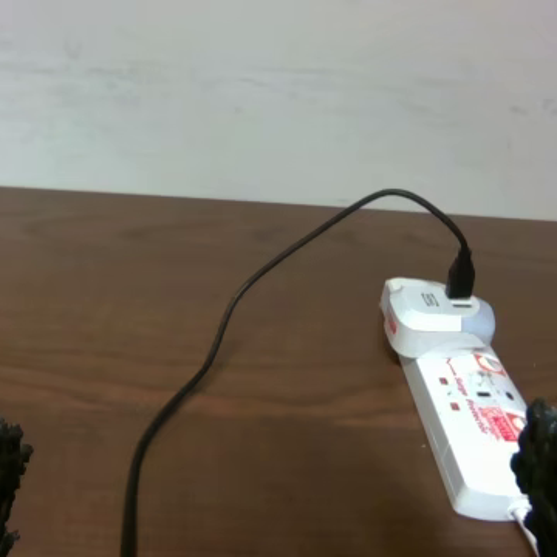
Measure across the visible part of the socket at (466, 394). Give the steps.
Real span ≈ 16.2 cm
Opposite edges: (423, 280), (515, 520)
Span in the image = √((515 − 423)² + (520 − 280)²) = 257 px
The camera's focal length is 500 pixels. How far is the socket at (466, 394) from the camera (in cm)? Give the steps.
Depth = focal length × real span / span in the image = 500 × 16.2 / 257 = 31.5 cm
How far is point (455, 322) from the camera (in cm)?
33.4
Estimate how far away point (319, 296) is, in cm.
44.2
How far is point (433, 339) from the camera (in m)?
0.336
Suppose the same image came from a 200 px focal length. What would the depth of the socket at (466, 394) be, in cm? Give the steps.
Depth = focal length × real span / span in the image = 200 × 16.2 / 257 = 12.6 cm
